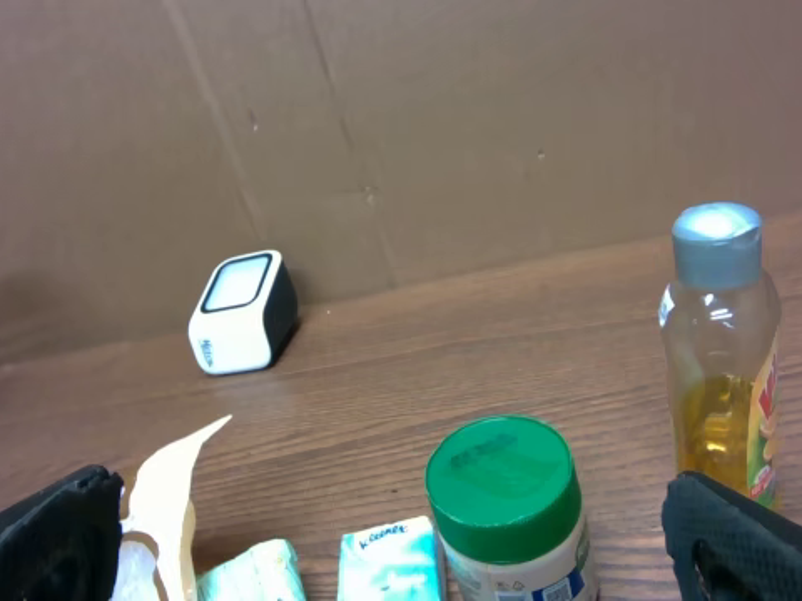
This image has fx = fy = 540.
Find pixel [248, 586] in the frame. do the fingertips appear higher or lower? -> Higher.
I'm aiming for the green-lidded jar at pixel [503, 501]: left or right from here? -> Right.
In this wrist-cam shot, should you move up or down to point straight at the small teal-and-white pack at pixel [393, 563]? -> Down.
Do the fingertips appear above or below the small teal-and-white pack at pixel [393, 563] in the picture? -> Above.
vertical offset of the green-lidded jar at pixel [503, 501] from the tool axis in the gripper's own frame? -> 0.095 meters down.
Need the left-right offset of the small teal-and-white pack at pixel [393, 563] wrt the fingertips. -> 0.007 meters to the left.
